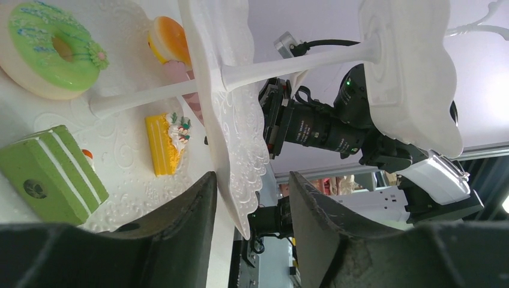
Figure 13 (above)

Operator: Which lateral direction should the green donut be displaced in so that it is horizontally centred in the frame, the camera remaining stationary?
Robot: right
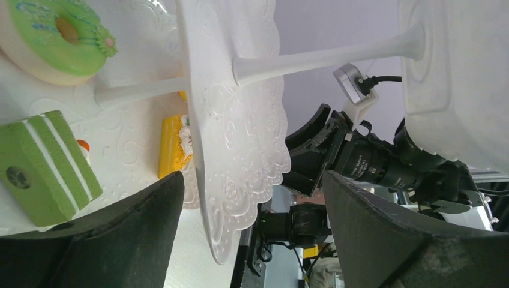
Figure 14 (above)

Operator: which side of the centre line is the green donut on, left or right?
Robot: left
